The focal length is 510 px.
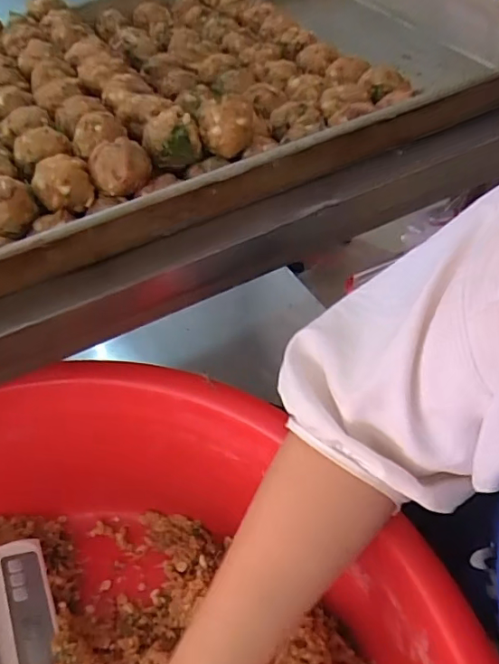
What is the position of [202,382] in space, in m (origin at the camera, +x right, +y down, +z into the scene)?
(-0.044, 0.047, 0.465)

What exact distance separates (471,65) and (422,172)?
0.507 ft

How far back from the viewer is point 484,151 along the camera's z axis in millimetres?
490

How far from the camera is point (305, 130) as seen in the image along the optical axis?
1.413ft

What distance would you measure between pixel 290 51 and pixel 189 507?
1.571 feet

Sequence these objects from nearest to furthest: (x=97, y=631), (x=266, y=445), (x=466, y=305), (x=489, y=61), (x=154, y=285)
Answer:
(x=466, y=305), (x=154, y=285), (x=266, y=445), (x=97, y=631), (x=489, y=61)

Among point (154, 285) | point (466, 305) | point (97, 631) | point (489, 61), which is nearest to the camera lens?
point (466, 305)

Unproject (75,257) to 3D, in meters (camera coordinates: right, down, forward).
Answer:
(-0.129, -0.054, 0.375)

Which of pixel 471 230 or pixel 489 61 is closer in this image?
pixel 471 230

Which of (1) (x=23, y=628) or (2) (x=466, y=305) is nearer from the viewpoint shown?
(2) (x=466, y=305)

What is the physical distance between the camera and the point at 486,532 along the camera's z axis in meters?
0.394

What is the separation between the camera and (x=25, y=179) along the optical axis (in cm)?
38.9

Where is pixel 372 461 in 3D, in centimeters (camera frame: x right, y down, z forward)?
(7.5, 8.0, 31.7)

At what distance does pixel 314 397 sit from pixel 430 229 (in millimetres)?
374

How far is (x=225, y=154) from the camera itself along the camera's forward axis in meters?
0.406

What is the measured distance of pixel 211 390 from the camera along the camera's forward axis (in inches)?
18.04

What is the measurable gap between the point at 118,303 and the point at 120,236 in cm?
4.9

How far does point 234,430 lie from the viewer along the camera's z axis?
1.477 feet

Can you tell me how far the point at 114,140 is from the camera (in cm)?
38.5

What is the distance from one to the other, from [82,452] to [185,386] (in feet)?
0.487

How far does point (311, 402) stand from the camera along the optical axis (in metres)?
0.330

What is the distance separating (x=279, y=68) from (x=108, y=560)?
20.91 inches

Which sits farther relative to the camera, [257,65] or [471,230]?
[257,65]
